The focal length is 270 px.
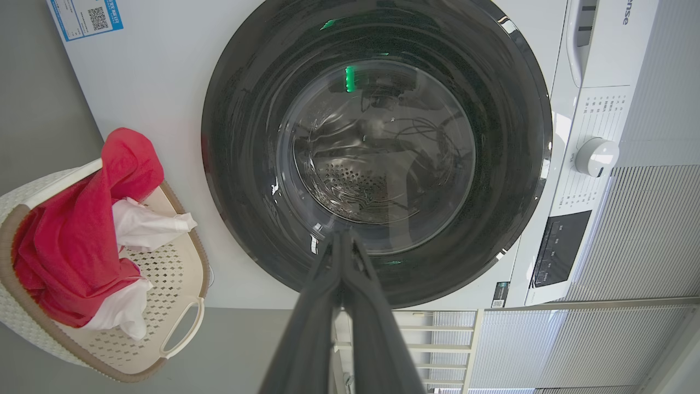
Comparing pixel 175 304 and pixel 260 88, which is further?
pixel 175 304

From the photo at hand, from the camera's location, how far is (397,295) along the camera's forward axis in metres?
0.423

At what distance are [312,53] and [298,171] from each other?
174mm

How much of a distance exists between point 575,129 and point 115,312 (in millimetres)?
675

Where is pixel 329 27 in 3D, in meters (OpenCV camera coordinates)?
(-0.022, -0.187, 0.300)

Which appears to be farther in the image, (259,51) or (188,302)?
(188,302)

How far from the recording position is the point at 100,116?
0.391m

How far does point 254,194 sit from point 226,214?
0.184 feet

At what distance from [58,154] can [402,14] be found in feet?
1.621

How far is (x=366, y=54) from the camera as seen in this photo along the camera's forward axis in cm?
32.8

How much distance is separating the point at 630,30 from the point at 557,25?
3.49 inches

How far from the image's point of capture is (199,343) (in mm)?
635

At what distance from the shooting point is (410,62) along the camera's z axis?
0.328 metres

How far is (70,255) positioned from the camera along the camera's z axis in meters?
0.287

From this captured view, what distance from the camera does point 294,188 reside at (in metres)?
0.429

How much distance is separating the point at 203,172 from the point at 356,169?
0.236 metres

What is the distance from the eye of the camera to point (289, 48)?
0.309 meters

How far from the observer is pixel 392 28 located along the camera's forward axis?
30.1 cm

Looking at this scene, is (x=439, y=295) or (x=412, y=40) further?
(x=439, y=295)

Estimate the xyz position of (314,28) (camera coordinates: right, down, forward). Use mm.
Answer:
(-39, -185, 299)

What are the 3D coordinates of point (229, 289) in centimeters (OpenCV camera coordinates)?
(-23.1, 19.1, 51.6)
